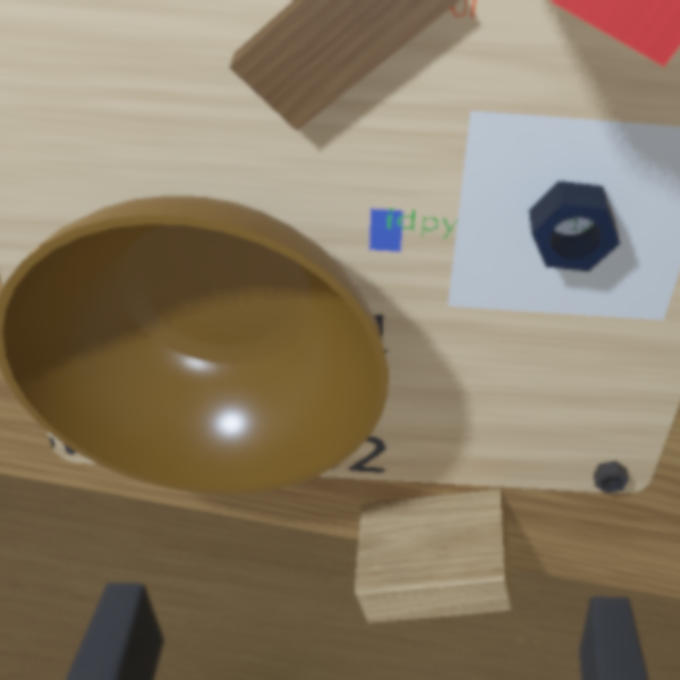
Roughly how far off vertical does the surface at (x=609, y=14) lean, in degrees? 90
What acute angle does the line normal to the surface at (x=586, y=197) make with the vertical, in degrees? 89
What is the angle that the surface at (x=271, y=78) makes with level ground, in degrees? 0
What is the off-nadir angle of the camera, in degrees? 43
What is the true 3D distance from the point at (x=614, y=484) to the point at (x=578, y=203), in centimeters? 15.3
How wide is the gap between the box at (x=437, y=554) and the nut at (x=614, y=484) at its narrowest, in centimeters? 4.1
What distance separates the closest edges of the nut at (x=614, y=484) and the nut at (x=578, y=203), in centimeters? 11.5
